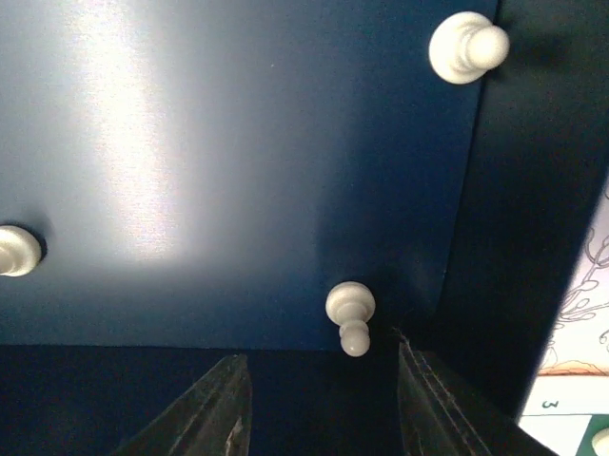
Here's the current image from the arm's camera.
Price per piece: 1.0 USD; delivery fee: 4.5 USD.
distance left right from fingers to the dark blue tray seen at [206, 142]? Around 3.5cm to the left.
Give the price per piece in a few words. 1.0 USD
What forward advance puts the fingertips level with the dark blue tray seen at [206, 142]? Looks like 3.8cm.
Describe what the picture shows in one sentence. Three small cream-coloured pawn-like pieces rest on a dark blue surface with a raised edge, with two dark gripper fingers at the bottom and a line drawing of plants partly visible at the right.
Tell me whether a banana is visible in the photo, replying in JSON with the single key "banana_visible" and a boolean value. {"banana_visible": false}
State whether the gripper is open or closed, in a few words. The gripper is open.
